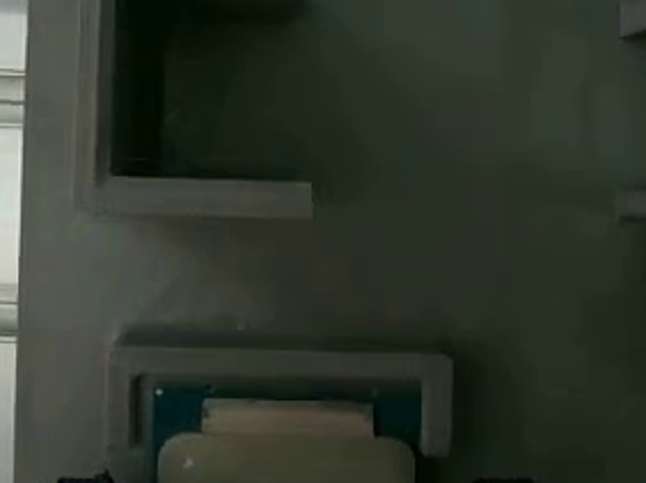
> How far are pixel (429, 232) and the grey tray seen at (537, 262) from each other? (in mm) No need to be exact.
~21 millimeters
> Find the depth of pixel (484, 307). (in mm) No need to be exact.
~169 millimeters
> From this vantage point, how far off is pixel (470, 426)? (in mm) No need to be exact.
~171 millimeters
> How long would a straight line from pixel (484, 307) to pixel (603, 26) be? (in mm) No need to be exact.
~55 millimeters
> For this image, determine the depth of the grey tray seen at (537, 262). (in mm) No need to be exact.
~169 millimeters
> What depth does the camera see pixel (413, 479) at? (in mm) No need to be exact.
~157 millimeters
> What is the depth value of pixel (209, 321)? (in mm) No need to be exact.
~162 millimeters
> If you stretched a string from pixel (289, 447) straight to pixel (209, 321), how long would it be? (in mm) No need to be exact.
~26 millimeters
